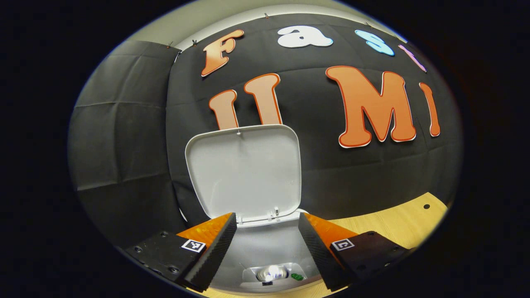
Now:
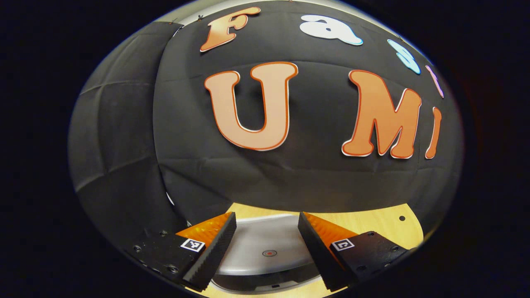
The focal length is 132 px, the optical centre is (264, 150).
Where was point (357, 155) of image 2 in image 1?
[356, 146]
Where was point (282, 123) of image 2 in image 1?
hidden
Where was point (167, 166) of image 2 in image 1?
[180, 182]
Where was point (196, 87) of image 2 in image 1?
[202, 108]
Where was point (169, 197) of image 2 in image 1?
[182, 213]
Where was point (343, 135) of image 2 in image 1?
[337, 130]
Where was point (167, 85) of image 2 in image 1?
[177, 109]
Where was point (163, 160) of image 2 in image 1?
[176, 177]
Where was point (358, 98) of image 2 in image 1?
[340, 91]
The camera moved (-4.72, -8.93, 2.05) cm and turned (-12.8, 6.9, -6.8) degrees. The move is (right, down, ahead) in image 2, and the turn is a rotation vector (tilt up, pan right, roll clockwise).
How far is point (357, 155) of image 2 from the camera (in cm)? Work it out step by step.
Match in image 1: (356, 146)
Lens distortion: too large to triangulate
Depth by eye ≈ 38.8 cm
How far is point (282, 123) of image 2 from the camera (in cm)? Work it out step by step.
Match in image 1: hidden, so can't triangulate
Depth by eye ≈ 40.7 cm
